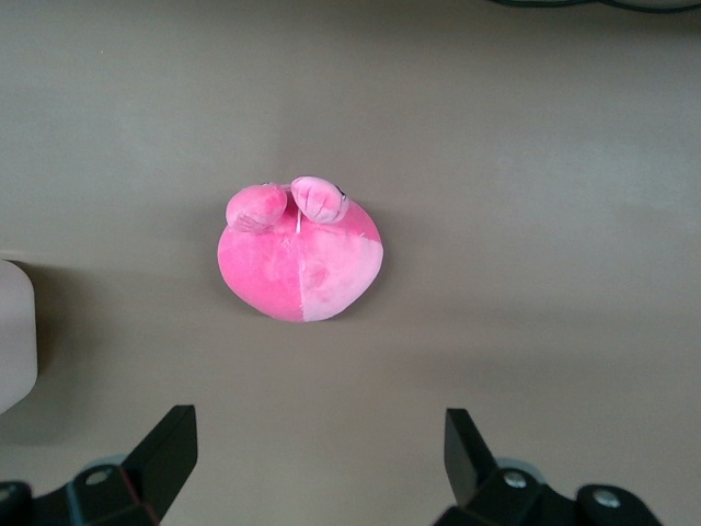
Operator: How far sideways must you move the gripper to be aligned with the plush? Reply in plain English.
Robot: Best guess: 3.9cm to the left.
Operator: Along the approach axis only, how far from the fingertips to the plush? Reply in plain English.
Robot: The plush is 27.0cm ahead.
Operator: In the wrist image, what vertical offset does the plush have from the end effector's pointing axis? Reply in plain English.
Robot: Moving 4.7cm up aligns it.
